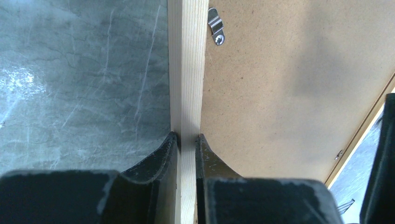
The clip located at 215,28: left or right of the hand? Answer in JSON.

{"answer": "right"}

